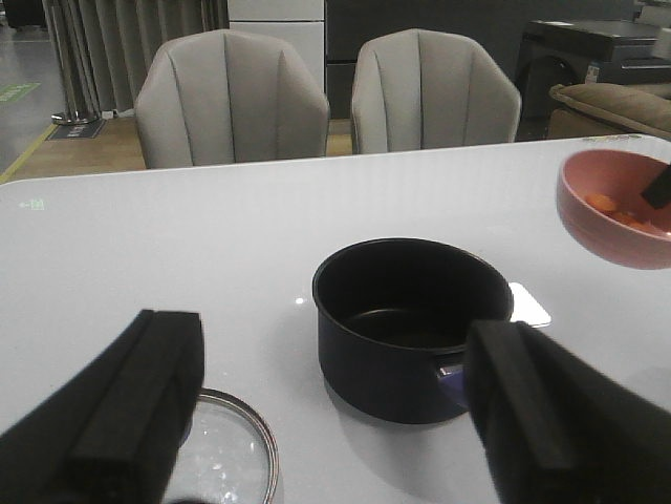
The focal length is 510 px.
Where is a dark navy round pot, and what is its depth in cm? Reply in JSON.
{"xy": [399, 301], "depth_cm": 54.6}
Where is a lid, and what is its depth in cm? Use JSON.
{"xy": [226, 464], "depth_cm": 39.1}
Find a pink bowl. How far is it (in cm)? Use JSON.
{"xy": [615, 173], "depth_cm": 47.6}
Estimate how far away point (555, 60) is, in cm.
216.4
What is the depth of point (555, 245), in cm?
68.9
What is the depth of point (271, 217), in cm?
76.2
